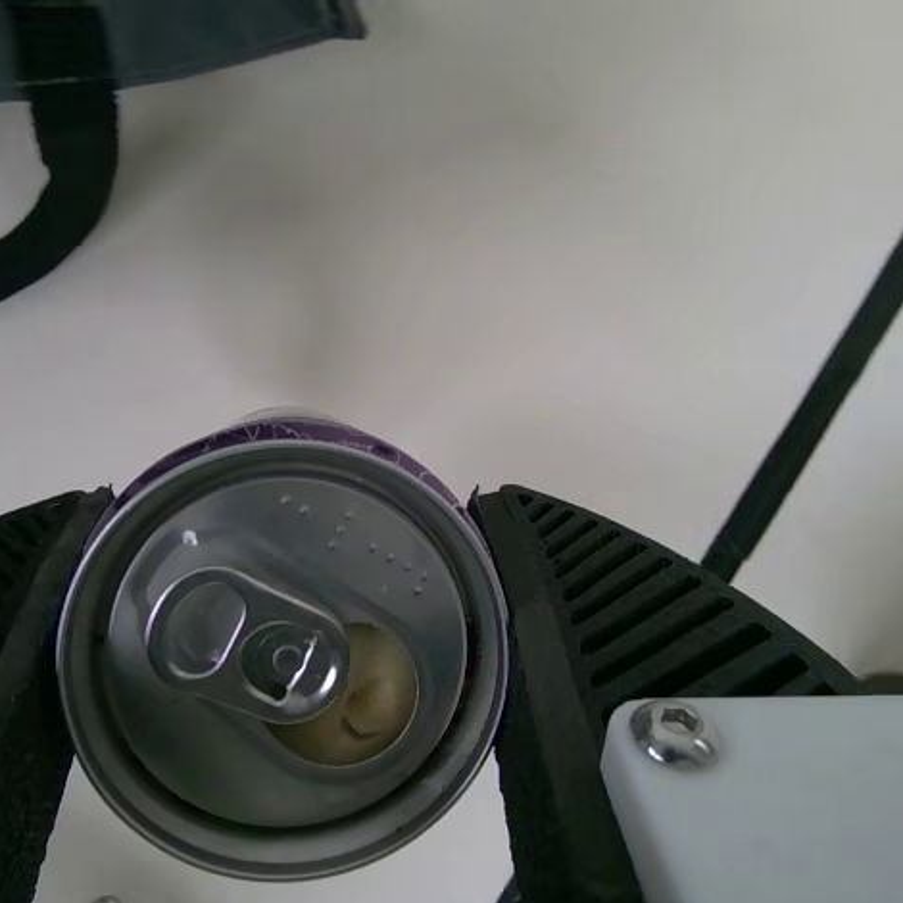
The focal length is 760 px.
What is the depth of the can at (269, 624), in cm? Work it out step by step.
True size ≈ 5.7 cm
Edges: (189, 444), (374, 858)
Size in the image = sqrt((374 - 189)^2 + (858 - 444)^2) = 453 px
Distance from the camera = focal length * true size / size in the image = 760 * 5.7 / 453 = 9.6 cm
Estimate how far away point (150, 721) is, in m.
0.095
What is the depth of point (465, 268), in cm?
34.7
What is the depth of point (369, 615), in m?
0.095
